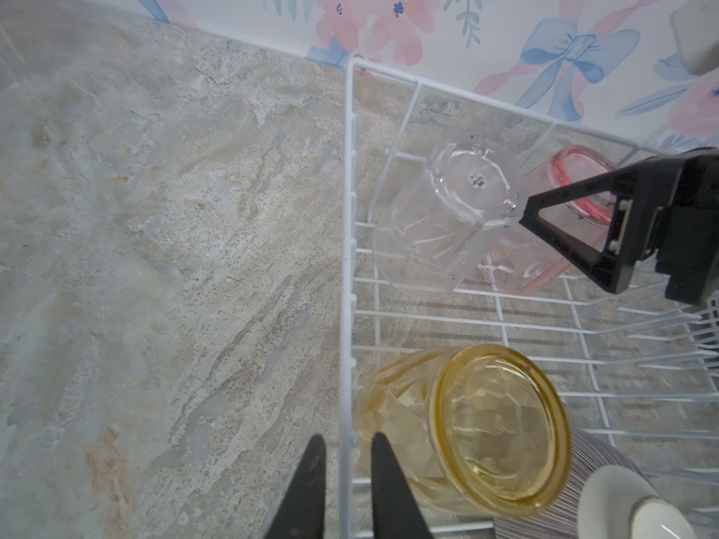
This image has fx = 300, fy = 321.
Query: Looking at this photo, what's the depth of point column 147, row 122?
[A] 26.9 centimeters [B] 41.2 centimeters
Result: A
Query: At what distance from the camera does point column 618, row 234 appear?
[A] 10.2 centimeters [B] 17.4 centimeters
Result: B
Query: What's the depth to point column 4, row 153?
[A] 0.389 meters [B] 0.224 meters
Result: B
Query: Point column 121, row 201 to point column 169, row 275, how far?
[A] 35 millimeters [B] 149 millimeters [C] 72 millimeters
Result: C
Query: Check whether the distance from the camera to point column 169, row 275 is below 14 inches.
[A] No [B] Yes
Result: B
